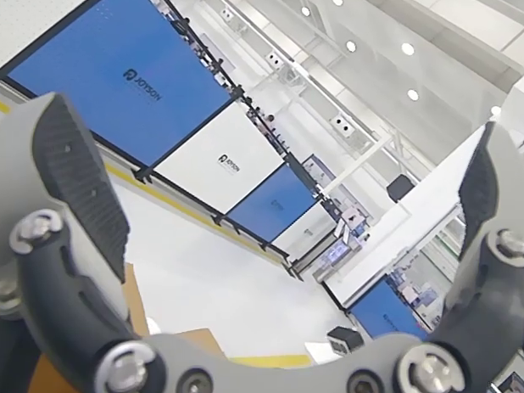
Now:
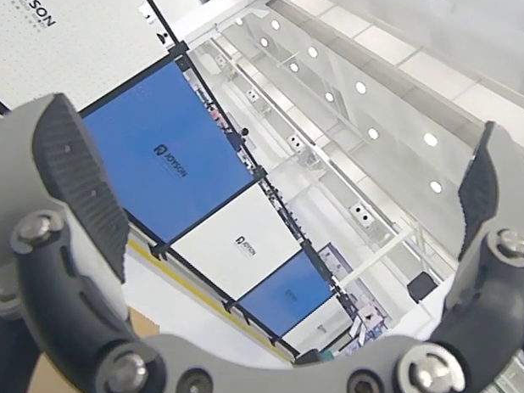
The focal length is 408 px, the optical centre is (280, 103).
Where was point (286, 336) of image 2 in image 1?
[275, 241]
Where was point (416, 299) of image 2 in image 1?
[395, 199]
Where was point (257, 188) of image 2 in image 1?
[237, 108]
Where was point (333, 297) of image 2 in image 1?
[318, 203]
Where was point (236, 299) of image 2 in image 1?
[225, 212]
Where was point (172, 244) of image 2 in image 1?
[155, 167]
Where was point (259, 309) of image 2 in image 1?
[247, 219]
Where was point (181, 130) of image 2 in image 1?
[151, 54]
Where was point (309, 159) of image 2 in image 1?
[288, 75]
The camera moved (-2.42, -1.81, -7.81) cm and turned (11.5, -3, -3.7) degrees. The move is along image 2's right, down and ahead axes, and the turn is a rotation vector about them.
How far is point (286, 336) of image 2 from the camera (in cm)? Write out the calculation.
Same point in image 1: (275, 241)
Lens distortion: small
Corrected for the turn = (275, 241) rotated by (-11.5, 3, 3.7) degrees = (284, 340)
Parallax in y = 340 − 336 = 4 px, too small to triangulate
Depth by eye ≈ 540.4 cm
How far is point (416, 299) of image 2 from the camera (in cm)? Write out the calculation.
Same point in image 1: (395, 199)
Lens distortion: small
Corrected for the turn = (395, 199) rotated by (-11.5, 3, 3.7) degrees = (418, 302)
Parallax in y = 302 − 299 = 3 px, too small to triangulate
Depth by eye ≈ 774.9 cm
